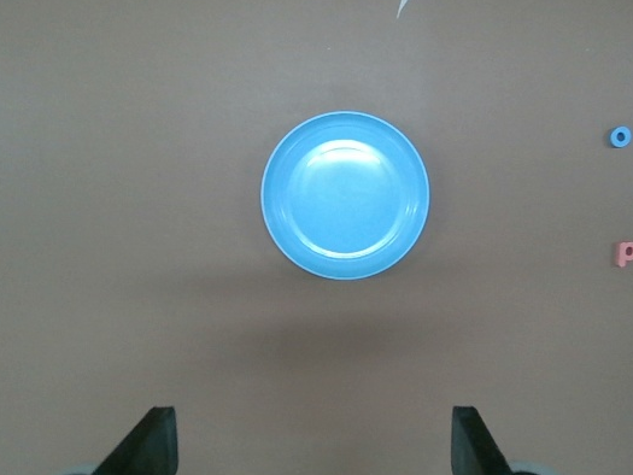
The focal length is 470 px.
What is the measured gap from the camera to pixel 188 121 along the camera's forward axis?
568mm

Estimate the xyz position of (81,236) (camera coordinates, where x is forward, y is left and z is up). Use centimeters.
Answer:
(59.2, 28.9, 0.1)

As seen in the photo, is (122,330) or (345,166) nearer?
(345,166)

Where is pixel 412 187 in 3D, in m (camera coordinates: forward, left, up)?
(0.557, -0.116, 0.060)

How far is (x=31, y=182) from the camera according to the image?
58.4 cm

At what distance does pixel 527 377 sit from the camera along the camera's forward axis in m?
0.603

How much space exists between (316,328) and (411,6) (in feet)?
1.338

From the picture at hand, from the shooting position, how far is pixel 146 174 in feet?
1.898

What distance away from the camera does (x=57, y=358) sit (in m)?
0.617

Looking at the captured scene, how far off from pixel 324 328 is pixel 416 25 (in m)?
0.386

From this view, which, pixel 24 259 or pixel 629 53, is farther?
pixel 24 259

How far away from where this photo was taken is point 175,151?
57.4 centimetres

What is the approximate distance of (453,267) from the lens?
1.918 ft

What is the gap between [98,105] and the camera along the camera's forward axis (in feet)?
1.864

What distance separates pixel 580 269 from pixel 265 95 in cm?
45.3

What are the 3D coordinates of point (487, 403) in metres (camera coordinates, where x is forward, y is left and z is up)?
(0.610, -0.230, -0.222)

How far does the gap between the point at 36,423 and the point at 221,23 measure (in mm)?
562

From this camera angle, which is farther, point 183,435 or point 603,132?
point 183,435

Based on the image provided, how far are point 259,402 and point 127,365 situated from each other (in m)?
0.177

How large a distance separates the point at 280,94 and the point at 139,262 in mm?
270

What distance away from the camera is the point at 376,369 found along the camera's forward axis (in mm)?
607
